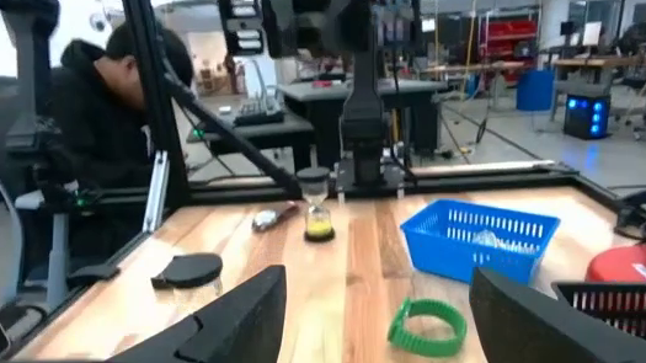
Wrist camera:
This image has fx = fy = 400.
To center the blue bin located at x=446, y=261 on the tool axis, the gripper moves 4 inches to the right and 6 inches down.
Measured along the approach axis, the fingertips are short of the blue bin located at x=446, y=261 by 12 inches.
